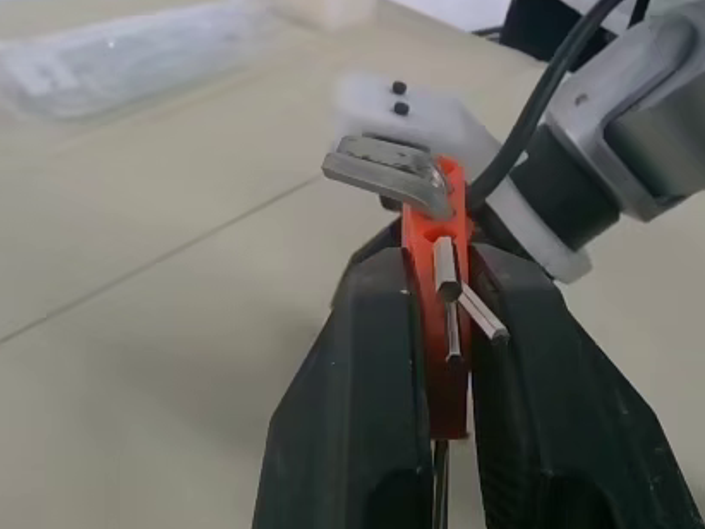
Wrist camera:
Which lies at a shorter distance from the camera: the spot at (313, 12) or the block seen at (439, 294)? the block seen at (439, 294)
Which lies at a shorter distance from the camera: the spot at (522, 287) or the spot at (26, 76)? the spot at (522, 287)
Which lies at a shorter distance from the camera: the spot at (383, 277) or the spot at (93, 315)? the spot at (383, 277)
Which lies at a shorter distance from the camera: the spot at (520, 289) or the spot at (23, 342)? the spot at (520, 289)
Using depth, how far is the spot at (26, 76) from the block seen at (439, 294)? A rough figure will do. 0.46 metres
If you measured straight from the spot at (23, 342) to the spot at (313, 12) with a ruler, what would you get? A rough figure will do. 0.51 metres
Could you tell me how far apart the spot at (383, 277) and the spot at (93, 315) really are? A rough figure will do. 0.28 metres
